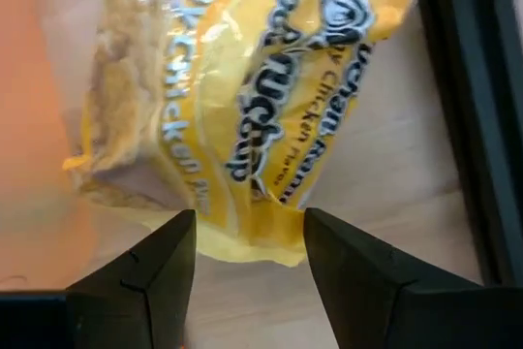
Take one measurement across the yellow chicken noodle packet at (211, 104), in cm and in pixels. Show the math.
Physical size ≈ 8.8 cm
Edge pixels: (93, 77), (335, 134)
Apparent size = √((335 - 93)² + (134 - 77)²) = 249 px
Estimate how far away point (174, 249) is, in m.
0.075
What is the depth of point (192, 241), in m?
0.094
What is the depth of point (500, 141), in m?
0.121
